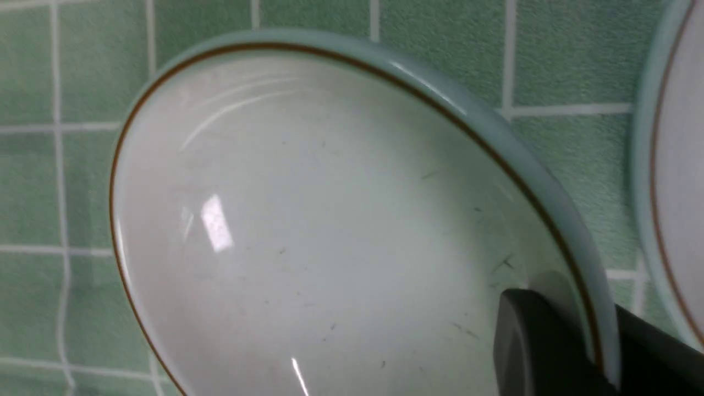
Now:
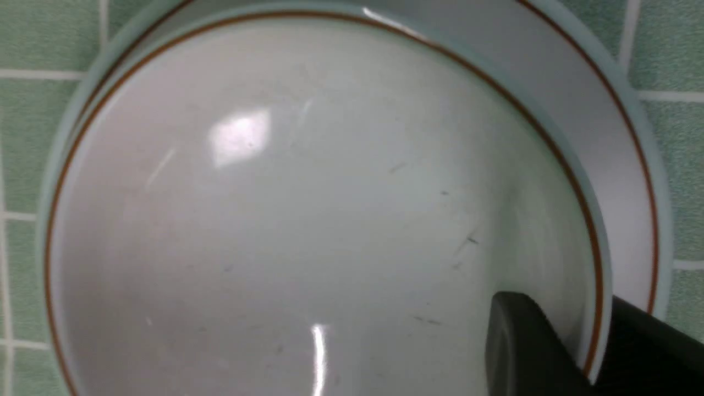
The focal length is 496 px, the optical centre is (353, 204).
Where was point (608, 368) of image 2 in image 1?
on the gripper
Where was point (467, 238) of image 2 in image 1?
moved
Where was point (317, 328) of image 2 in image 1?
out of view
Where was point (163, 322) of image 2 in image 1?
out of view
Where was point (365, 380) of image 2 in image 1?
out of view
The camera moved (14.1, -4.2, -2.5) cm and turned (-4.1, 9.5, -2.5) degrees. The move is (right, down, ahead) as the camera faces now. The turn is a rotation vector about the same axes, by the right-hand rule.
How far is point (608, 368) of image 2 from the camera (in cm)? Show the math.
In image 1: it moves with the camera, so can't triangulate
Depth ≈ 9.6 cm
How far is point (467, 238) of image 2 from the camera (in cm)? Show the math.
In image 1: it moved, so can't triangulate
Depth ≈ 14.3 cm
